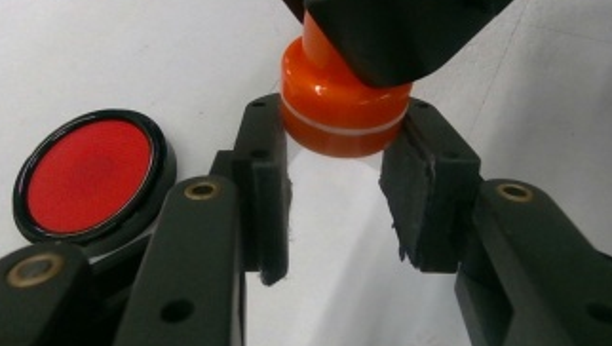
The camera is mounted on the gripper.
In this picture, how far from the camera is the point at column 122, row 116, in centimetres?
Approximately 18.4cm.
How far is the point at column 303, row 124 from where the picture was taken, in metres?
Approximately 0.082m.
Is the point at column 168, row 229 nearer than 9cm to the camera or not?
Yes.
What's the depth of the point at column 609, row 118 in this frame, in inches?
Approximately 6.3in.
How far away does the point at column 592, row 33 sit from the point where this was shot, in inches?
Approximately 7.2in.
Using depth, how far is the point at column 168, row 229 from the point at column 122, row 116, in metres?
Approximately 0.135m.
